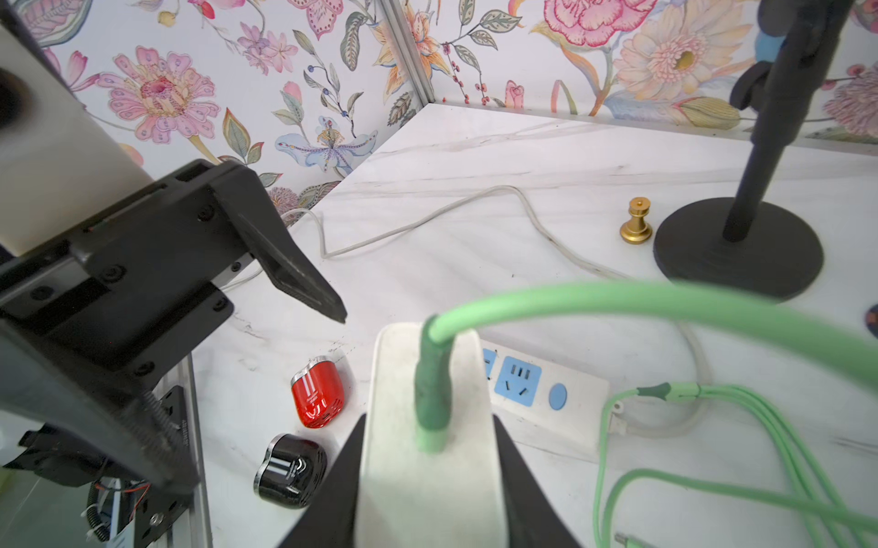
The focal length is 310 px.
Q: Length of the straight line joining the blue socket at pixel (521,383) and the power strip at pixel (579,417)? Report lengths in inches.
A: 1.9 inches
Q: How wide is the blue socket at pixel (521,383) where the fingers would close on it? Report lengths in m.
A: 0.033 meters
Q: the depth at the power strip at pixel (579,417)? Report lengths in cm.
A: 23.6 centimeters
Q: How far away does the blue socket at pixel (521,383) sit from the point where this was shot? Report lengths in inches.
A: 10.5 inches
